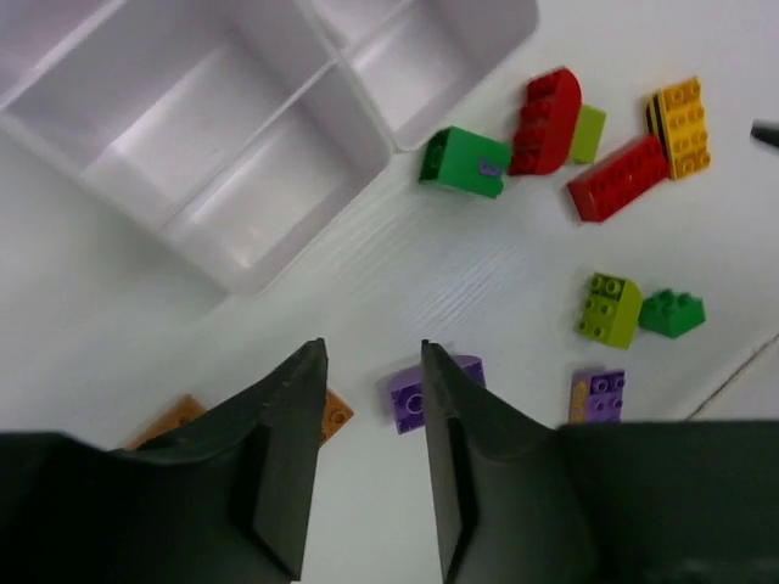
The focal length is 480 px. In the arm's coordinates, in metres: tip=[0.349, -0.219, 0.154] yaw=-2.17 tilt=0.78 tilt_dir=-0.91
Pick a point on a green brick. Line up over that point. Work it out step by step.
Green brick: at (464, 161)
Spot straight below the gripper: (313, 292)
Error right in the picture: about 0.081 m
Error up in the picture: about 0.075 m
Picture right, in the arm's axes = (cos(yaw), sin(yaw)) = (cos(-2.17), sin(-2.17)) = (-0.564, -0.826)
Picture up, in the arm's axes = (-sin(yaw), cos(yaw)) = (0.826, -0.564)
Move = error right * picture right + error up * picture up = 0.081 * (-0.564, -0.826) + 0.075 * (0.826, -0.564) = (0.016, -0.109) m
New position = tip + move = (0.349, -0.219) + (0.016, -0.109) = (0.365, -0.328) m
Length of the move = sqrt(0.016^2 + (-0.109)^2) = 0.110 m
Lined up already (within 0.02 m)? 0.110 >= 0.02, so no
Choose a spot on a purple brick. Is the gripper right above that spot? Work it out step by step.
Purple brick: at (404, 388)
Spot straight below the gripper: (313, 292)
Error right in the picture: about 0.052 m
Error up in the picture: about -0.060 m
Picture right, in the arm's axes = (cos(yaw), sin(yaw)) = (cos(-2.17), sin(-2.17)) = (-0.564, -0.826)
Picture up, in the arm's axes = (-sin(yaw), cos(yaw)) = (0.826, -0.564)
Move = error right * picture right + error up * picture up = 0.052 * (-0.564, -0.826) + (-0.060) * (0.826, -0.564) = (-0.079, -0.009) m
New position = tip + move = (0.349, -0.219) + (-0.079, -0.009) = (0.270, -0.228) m
Length of the move = sqrt((-0.079)^2 + (-0.009)^2) = 0.080 m
Lined up (within 0.02 m)? 0.080 >= 0.02, so no
